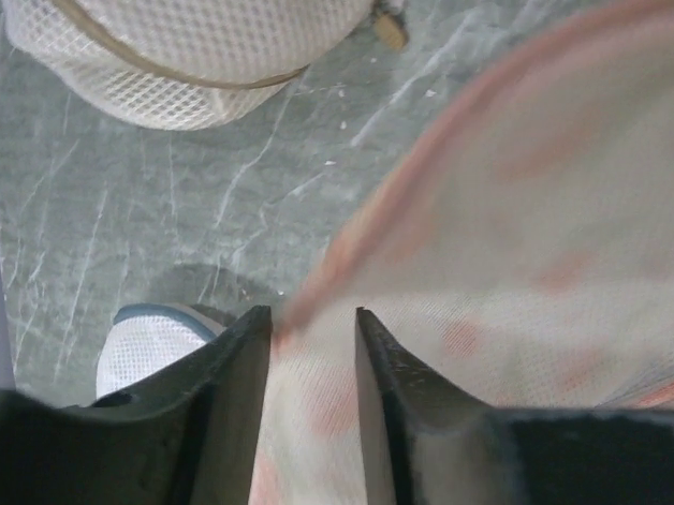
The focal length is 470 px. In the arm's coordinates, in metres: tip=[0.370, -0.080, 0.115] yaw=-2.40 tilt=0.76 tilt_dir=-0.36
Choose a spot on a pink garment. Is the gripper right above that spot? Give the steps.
Pink garment: pixel (562, 251)
Spot straight below the gripper: (396, 256)
Error right in the picture ≈ 0.076 m
Error up in the picture ≈ 0.009 m
Picture right, in the arm's axes = (cos(yaw), sin(yaw)) = (cos(-2.40), sin(-2.40)) = (-0.737, -0.675)
Picture up, in the arm's axes = (-sin(yaw), cos(yaw)) = (0.675, -0.737)
Move = error right × picture right + error up × picture up = 0.076 × (-0.737, -0.675) + 0.009 × (0.675, -0.737) = (-0.050, -0.058) m
New position = tip + move = (0.370, -0.080) + (-0.050, -0.058) = (0.320, -0.138) m
Length of the move = √((-0.050)² + (-0.058)²) = 0.077 m
Lined up (within 0.02 m)? 0.077 ≥ 0.02, so no
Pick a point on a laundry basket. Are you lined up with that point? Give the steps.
Laundry basket: pixel (177, 63)
Spot straight below the gripper: (396, 256)
Error right in the picture ≈ -0.062 m
Error up in the picture ≈ 0.082 m
Picture right, in the arm's axes = (cos(yaw), sin(yaw)) = (cos(-2.40), sin(-2.40)) = (-0.737, -0.675)
Picture up, in the arm's axes = (-sin(yaw), cos(yaw)) = (0.675, -0.737)
Move = error right × picture right + error up × picture up = -0.062 × (-0.737, -0.675) + 0.082 × (0.675, -0.737) = (0.101, -0.019) m
New position = tip + move = (0.370, -0.080) + (0.101, -0.019) = (0.471, -0.099) m
Length of the move = √(0.101² + (-0.019)²) = 0.103 m
Lined up (within 0.02 m)? 0.103 ≥ 0.02, so no
